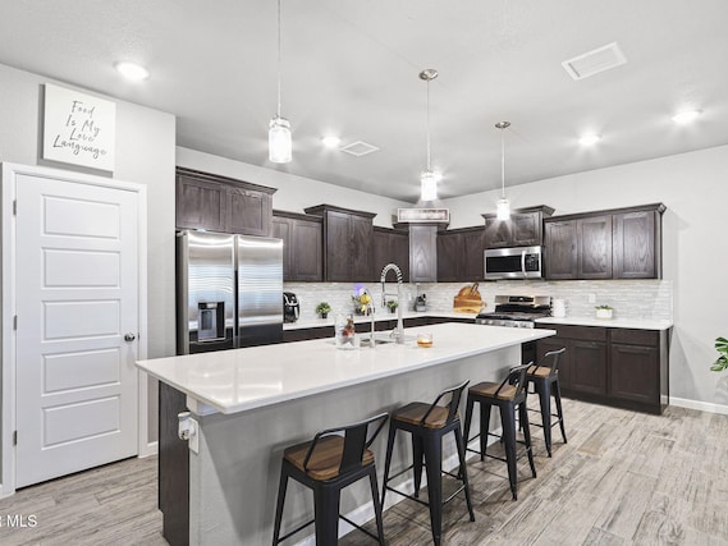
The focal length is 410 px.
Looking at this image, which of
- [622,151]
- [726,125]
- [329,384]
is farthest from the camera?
[622,151]

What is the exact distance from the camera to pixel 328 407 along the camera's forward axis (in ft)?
7.29

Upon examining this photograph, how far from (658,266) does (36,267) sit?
19.0 ft

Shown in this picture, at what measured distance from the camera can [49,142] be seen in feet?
9.28

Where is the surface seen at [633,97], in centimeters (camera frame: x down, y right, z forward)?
(-138, 212, 325)

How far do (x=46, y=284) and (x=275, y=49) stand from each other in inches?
89.1

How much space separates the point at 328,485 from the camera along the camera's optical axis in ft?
5.54

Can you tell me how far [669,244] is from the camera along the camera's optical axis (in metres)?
4.71

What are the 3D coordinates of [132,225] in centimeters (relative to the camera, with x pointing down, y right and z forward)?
(-37, -183, 321)

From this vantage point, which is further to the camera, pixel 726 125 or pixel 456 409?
pixel 726 125

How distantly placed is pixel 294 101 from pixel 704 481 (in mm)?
4088

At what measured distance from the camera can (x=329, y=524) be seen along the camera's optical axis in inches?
66.4

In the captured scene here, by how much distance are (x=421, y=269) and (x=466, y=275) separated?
0.72 meters

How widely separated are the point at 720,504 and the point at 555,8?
314cm

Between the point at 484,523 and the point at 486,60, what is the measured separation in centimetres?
288

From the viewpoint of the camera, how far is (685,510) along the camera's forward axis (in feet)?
8.30

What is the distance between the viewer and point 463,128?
3.88 m

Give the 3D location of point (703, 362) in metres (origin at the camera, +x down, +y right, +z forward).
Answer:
(0.97, 3.66, 4.49)

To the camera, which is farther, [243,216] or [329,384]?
[243,216]

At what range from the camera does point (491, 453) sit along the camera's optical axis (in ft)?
11.0

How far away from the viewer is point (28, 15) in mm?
2238

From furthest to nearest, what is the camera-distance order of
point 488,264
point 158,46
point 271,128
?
point 488,264 > point 158,46 > point 271,128

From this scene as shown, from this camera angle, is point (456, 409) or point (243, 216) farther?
point (243, 216)
